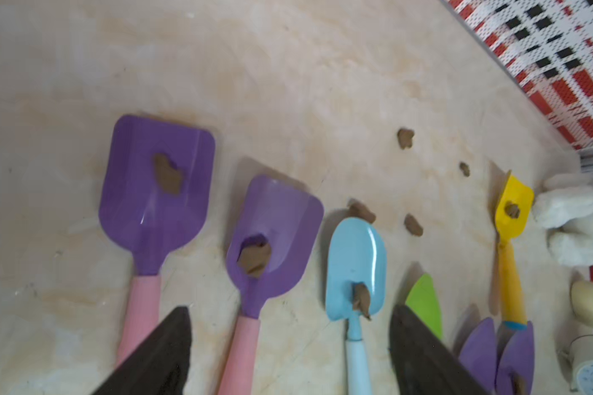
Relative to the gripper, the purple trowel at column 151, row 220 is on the left.
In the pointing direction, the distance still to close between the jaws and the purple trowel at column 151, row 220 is ten centimetres.
